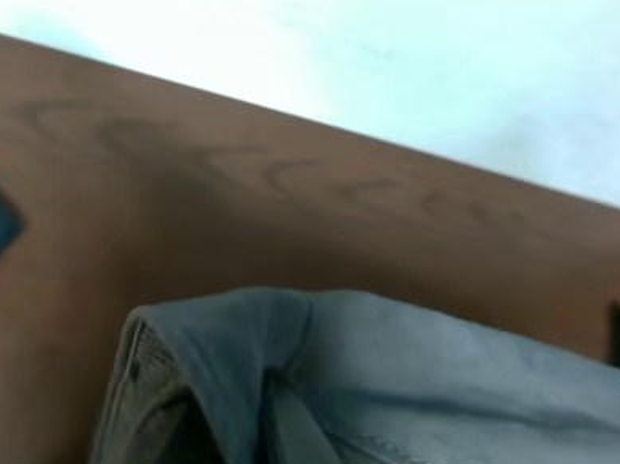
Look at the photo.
Which sits further from the lens, the point at (553, 210) or the point at (233, 231)? point at (553, 210)
Along the viewing direction, how far away is the point at (44, 181) in meters? Just the number. 0.508
How far is the point at (233, 231) to the point at (104, 322) in meters? Just the number. 0.176
Okay, how far behind the point at (250, 261) does the point at (431, 180) sit in meters? Just the number. 0.198
Next, the distance between the point at (250, 261) and the point at (553, 210). In meters, please. Just the number. 0.552
Tell me the distance from the camera to the point at (104, 322). In meters, please. Just the number. 0.482
In this picture, how far from the camera is the point at (58, 266) in meters? Just the number. 0.482
How far off is the point at (58, 266) from the point at (431, 180) in meters? Just the number. 0.528
